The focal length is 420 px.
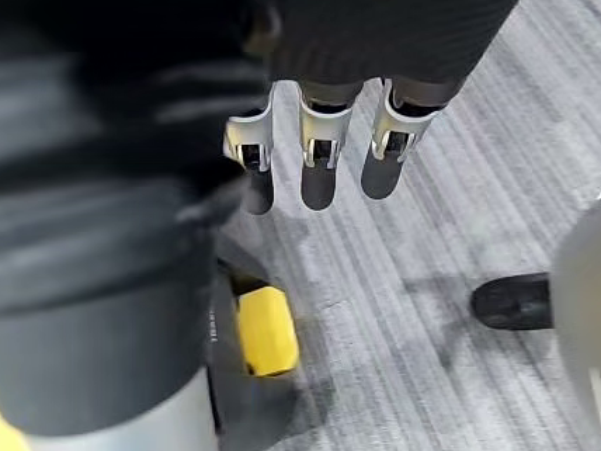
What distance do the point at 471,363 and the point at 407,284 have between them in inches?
4.94

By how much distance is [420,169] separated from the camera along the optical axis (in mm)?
631

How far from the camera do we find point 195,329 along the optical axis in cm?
6.4

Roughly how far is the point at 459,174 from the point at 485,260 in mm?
128

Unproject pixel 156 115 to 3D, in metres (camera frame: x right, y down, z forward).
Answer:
(-0.017, -0.013, 0.050)

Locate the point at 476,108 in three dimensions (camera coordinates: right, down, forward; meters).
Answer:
(0.260, -0.172, 0.629)

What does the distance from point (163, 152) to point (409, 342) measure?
0.569 meters

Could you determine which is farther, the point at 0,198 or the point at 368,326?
the point at 368,326

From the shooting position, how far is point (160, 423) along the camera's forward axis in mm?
61

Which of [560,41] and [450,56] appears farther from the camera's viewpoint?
[560,41]

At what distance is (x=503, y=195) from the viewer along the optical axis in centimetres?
58.3

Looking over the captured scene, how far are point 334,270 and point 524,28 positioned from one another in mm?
461

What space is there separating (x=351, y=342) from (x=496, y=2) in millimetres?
560

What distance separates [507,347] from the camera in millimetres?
534

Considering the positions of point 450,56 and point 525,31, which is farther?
point 525,31

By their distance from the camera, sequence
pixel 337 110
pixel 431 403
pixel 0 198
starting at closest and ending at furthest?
pixel 0 198
pixel 337 110
pixel 431 403

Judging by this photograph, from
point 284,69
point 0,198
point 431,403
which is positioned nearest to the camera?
point 0,198

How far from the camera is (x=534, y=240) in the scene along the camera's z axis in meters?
0.556

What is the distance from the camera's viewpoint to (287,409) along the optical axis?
57.0 cm

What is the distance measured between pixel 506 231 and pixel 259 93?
0.579m

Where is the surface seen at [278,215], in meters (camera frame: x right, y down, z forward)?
(-0.037, -0.015, 0.689)

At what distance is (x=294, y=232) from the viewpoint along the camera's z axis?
26.40 inches

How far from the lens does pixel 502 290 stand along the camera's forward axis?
52.5 cm
